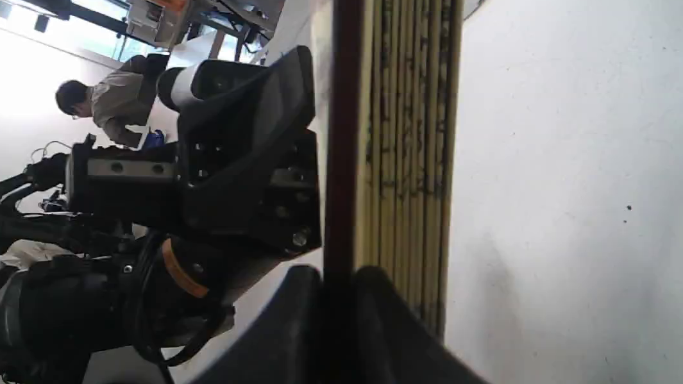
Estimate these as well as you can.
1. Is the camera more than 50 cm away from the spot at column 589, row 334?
No.
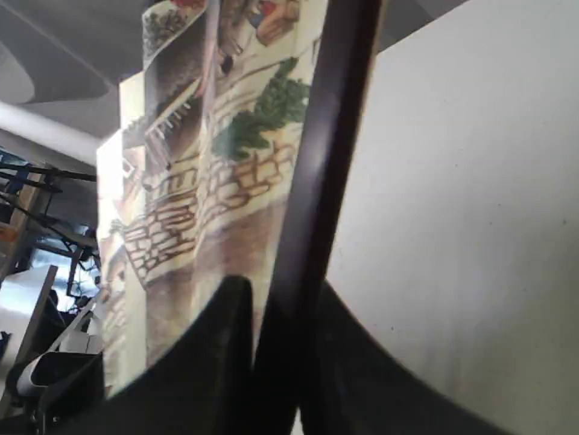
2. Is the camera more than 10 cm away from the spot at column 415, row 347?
Yes.
